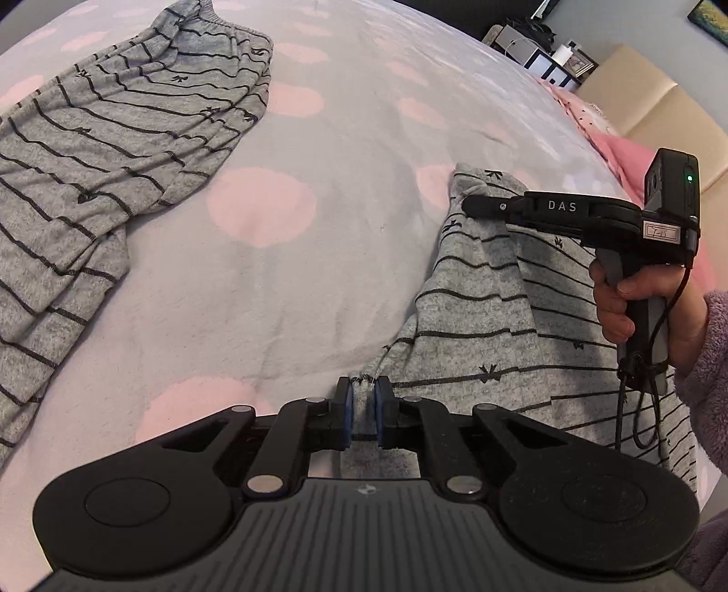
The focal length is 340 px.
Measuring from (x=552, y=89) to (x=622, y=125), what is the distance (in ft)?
1.266

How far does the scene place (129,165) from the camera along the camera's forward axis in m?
0.155

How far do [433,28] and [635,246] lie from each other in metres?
1.038

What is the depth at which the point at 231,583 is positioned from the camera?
3.3 centimetres

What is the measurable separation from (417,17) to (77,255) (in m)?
1.207

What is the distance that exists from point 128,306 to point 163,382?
44mm

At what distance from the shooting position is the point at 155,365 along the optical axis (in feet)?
0.453

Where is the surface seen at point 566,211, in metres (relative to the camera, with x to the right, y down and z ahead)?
(0.128, -0.060, 0.186)

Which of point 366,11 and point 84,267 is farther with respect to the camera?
point 366,11

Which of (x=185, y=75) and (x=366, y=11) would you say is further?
(x=366, y=11)

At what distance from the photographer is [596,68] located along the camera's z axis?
1.141 m

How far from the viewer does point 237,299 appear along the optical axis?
0.171 meters

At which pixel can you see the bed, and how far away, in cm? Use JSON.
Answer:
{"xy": [346, 255], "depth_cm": 21.3}

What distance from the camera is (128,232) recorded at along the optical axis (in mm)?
156

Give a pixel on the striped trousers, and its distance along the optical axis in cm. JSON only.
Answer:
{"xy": [104, 151], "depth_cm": 15.6}

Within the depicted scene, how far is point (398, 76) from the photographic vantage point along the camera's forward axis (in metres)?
0.418

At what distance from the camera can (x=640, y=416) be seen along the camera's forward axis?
28.1cm

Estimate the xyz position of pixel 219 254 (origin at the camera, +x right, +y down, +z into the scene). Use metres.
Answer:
(-0.082, -0.028, 0.177)

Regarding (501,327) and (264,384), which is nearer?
(264,384)
